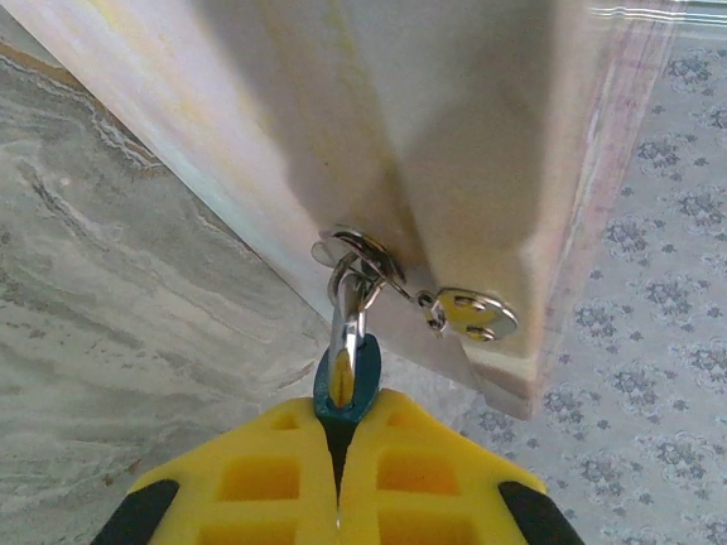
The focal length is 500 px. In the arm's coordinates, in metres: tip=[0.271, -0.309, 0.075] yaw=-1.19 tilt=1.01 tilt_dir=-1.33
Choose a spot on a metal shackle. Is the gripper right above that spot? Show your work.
Metal shackle: pixel (346, 318)
Going straight down, the gripper lands at: (130, 318)
Offset right in the picture ≈ 0.007 m
Offset up in the picture ≈ 0.021 m
Picture right, in the arm's axes = (cos(yaw), sin(yaw)) = (cos(-1.19), sin(-1.19)) = (0.372, -0.928)
Picture up, in the arm's axes = (-sin(yaw), cos(yaw)) = (0.928, 0.372)
Move = offset right × picture right + offset up × picture up = 0.007 × (0.372, -0.928) + 0.021 × (0.928, 0.372) = (0.022, 0.001) m
New position = tip + move = (0.271, -0.309) + (0.022, 0.001) = (0.293, -0.308) m
Distance to move = √(0.022² + 0.001²) = 0.022 m
Lined up (within 0.02 m)? 0.022 ≥ 0.02, so no
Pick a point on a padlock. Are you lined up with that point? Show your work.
Padlock: pixel (348, 379)
Going straight down, the gripper lands at: (130, 318)
Offset right in the picture ≈ 0.000 m
Offset up in the picture ≈ 0.015 m, after correcting for the viewing angle (in raw pixels, the point is below the landing spot)
Picture right, in the arm's axes = (cos(yaw), sin(yaw)) = (cos(-1.19), sin(-1.19)) = (0.372, -0.928)
Picture up, in the arm's axes = (-sin(yaw), cos(yaw)) = (0.928, 0.372)
Move = offset right × picture right + offset up × picture up = 0.000 × (0.372, -0.928) + 0.015 × (0.928, 0.372) = (0.014, 0.006) m
New position = tip + move = (0.271, -0.309) + (0.014, 0.006) = (0.285, -0.303) m
Distance to move = √(0.014² + 0.006²) = 0.015 m
Lined up (within 0.02 m)? 0.015 < 0.02, so yes
